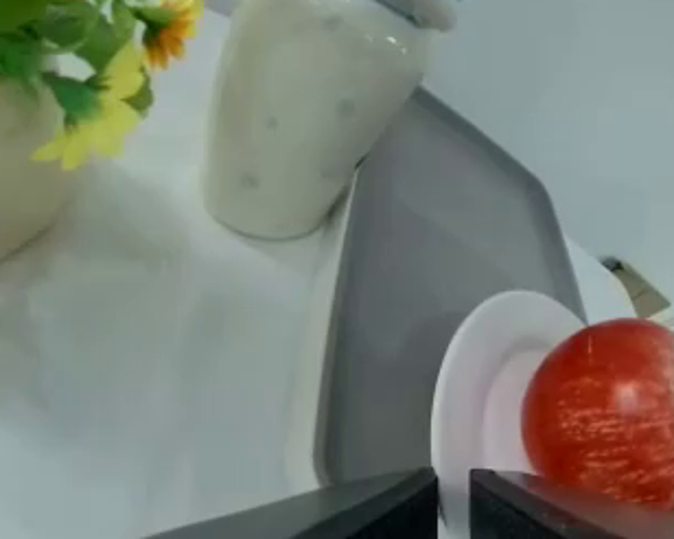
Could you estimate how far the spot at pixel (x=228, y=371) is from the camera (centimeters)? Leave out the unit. 15.0
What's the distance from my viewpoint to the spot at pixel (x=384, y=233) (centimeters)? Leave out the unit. 21.2
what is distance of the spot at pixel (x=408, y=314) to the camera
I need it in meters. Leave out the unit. 0.188
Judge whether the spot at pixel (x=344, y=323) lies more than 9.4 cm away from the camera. yep
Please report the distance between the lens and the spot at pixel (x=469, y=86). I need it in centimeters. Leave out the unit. 42.1
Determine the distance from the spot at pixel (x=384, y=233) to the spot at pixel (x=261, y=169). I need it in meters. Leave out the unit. 0.092
